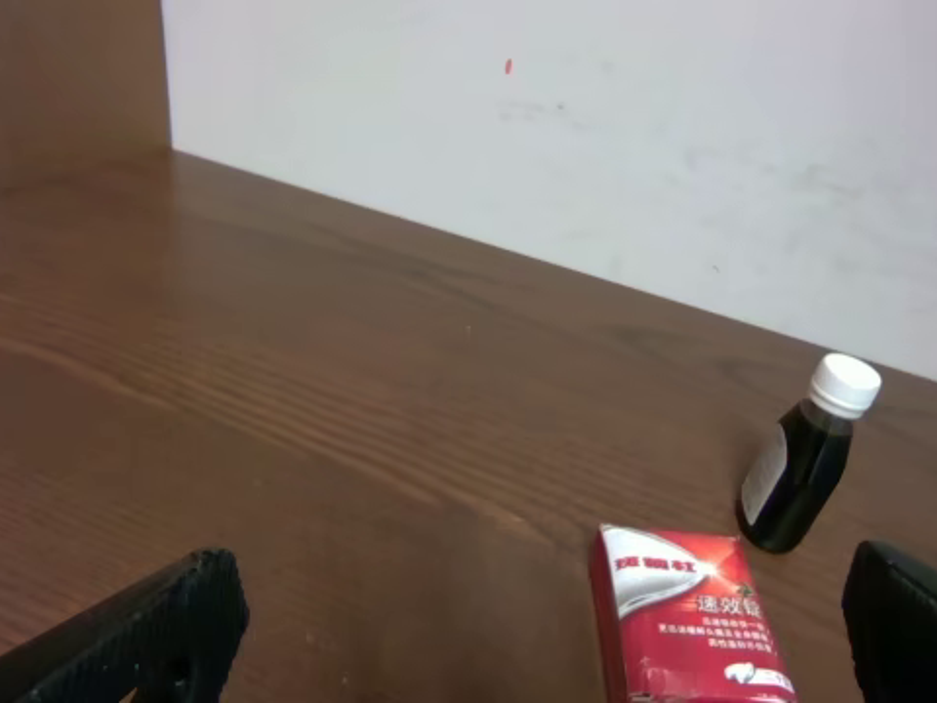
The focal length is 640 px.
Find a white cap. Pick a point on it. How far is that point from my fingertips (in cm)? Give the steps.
Where the fingertips would meet: at (523, 577), depth ≈ 9.5 cm
White cap: at (844, 379), depth ≈ 30.8 cm
Ahead = object depth - fingertip depth = 30.8 - 9.5 = 21.3 cm
Right of the fingertips ≈ 15.4 cm
Down from the fingertips ≈ -2.1 cm
Total distance = √(ahead² + right² + down²) = √(21.3² + 15.4² + (-2.1)²) = 26.4 cm
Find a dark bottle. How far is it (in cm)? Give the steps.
Position in the image: (791, 479)
Opposite edges: (753, 541), (863, 363)
Apparent size = √((863 - 753)² + (541 - 363)²) = 209 px
Physical size ≈ 11.5 cm
Distance = focal length × physical size / apparent size = 640 × 11.5 / 209 = 35.2 cm
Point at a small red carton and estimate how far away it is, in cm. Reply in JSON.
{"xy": [688, 637], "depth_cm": 24.9}
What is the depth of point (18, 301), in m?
0.407
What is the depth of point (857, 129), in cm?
49.9
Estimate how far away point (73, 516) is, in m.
0.282
